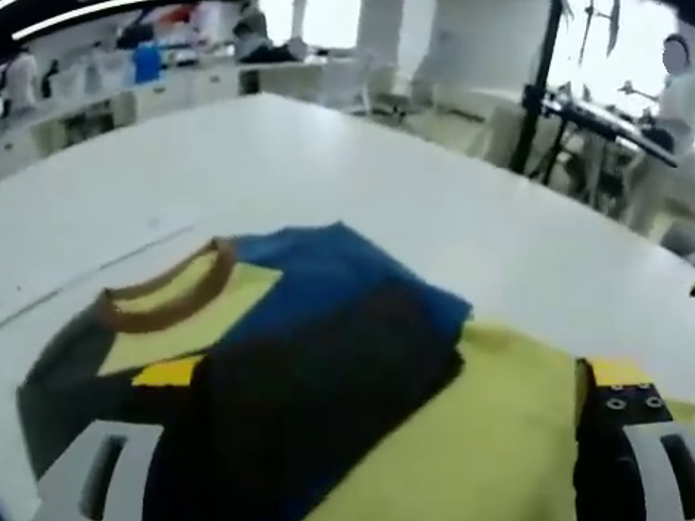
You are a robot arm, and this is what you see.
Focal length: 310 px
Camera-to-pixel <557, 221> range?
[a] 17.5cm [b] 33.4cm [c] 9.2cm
[b]
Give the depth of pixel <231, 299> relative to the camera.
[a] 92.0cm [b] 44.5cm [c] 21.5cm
[c]
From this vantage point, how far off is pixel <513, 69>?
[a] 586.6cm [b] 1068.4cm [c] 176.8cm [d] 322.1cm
[d]
